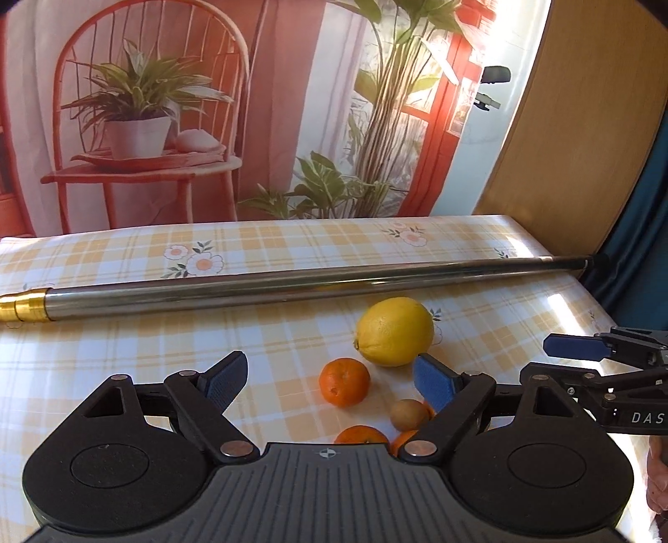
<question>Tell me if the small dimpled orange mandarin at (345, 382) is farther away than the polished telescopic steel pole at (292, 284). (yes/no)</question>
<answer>No.</answer>
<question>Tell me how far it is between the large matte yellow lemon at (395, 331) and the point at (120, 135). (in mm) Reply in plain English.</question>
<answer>The distance from the large matte yellow lemon at (395, 331) to the point at (120, 135) is 595 mm.</answer>
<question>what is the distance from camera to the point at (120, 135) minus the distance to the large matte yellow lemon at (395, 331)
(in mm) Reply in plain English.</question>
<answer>The point at (120, 135) sits deeper in the scene than the large matte yellow lemon at (395, 331), by 233 mm.</answer>
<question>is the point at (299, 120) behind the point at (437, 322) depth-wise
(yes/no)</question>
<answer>Yes.</answer>
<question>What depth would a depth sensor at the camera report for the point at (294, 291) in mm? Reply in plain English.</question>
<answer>In this image, the depth of the point at (294, 291) is roughly 268 mm.</answer>
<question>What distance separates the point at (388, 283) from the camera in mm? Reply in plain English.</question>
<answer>From where the picture was taken, the point at (388, 283) is about 300 mm away.</answer>
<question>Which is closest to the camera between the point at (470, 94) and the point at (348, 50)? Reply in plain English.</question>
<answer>Looking at the point at (470, 94) and the point at (348, 50), the camera sits closer to the point at (348, 50).</answer>
